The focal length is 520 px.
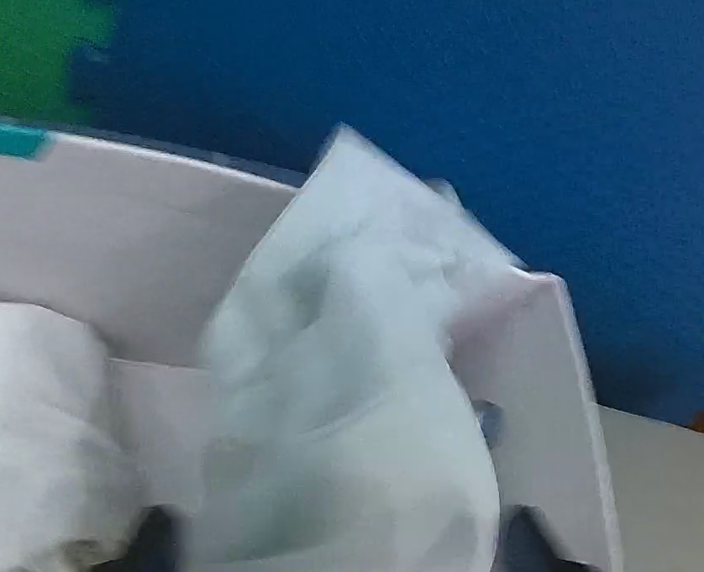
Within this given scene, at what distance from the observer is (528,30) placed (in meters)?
0.264

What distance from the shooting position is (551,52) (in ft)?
0.901

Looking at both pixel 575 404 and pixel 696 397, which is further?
pixel 696 397

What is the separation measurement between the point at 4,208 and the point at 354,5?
0.218m

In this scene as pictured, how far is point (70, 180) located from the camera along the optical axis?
0.114m

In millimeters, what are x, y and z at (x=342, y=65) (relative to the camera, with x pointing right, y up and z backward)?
(-5, 134, -294)

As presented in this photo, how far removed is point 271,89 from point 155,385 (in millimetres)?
200

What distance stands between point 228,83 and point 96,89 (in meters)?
0.088

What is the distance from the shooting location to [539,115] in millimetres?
317

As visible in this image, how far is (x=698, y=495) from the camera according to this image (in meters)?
0.412

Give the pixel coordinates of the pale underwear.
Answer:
(345, 479)

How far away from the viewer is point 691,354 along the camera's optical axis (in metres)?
0.580

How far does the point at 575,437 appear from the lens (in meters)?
0.145

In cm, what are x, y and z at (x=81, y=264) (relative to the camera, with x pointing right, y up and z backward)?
(-8.1, 0.9, -14.1)

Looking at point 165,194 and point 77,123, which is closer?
point 165,194

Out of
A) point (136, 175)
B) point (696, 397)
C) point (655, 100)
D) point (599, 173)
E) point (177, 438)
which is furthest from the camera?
point (696, 397)

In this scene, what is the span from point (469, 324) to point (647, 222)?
301mm

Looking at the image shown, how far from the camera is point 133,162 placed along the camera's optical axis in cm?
11.3
